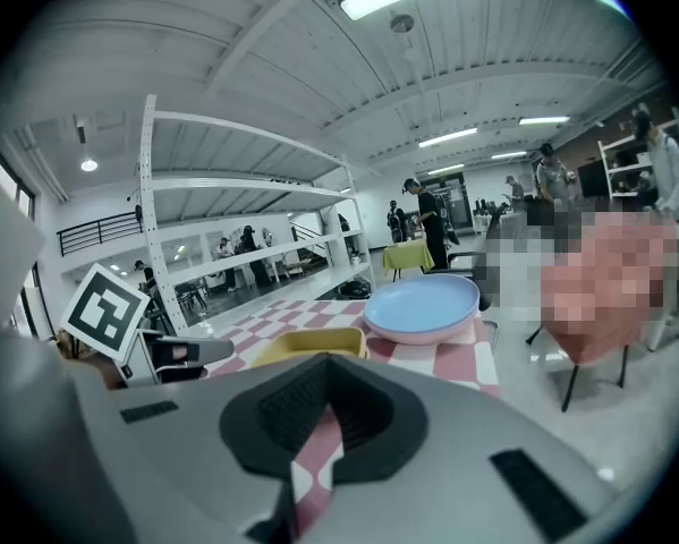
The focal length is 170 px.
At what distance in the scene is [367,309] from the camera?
39.6 centimetres

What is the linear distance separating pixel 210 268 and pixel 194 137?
0.878m

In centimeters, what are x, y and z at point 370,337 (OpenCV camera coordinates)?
(6.7, 14.1, 35.5)

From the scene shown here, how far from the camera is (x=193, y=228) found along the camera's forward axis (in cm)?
446.7

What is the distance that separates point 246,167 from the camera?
131.7 cm

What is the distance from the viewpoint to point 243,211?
1379 mm

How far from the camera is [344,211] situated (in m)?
5.338

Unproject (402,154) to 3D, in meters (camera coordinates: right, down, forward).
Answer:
(1.601, -2.920, 3.676)

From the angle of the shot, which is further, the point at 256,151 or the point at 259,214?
the point at 259,214

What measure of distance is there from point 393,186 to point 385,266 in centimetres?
344.7

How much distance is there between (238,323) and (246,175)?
150.1cm

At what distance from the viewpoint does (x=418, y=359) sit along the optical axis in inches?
9.93

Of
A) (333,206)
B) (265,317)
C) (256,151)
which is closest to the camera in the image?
(265,317)

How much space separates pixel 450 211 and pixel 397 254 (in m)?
3.640

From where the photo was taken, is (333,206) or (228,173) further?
(333,206)

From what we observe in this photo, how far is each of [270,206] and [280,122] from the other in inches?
59.57

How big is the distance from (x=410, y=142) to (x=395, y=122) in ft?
3.695

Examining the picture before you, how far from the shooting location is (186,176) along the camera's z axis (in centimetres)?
97.4

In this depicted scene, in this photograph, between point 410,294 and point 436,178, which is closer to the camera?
point 410,294

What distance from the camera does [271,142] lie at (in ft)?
3.567

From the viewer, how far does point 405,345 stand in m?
0.298

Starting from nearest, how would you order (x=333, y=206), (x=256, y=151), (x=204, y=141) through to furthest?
1. (x=204, y=141)
2. (x=256, y=151)
3. (x=333, y=206)

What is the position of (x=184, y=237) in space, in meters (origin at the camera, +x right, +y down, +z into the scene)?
(-4.931, -1.115, 4.249)
